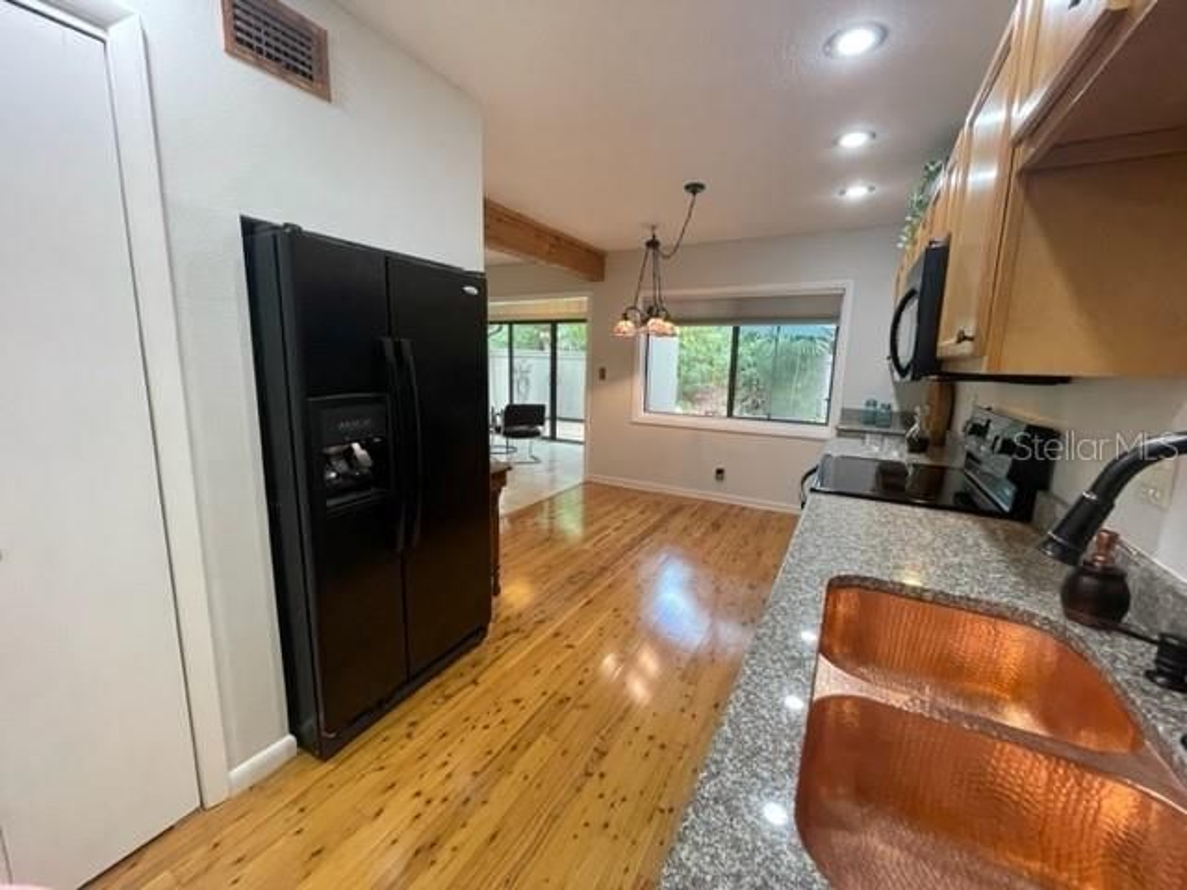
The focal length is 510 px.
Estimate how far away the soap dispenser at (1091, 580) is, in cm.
95.7
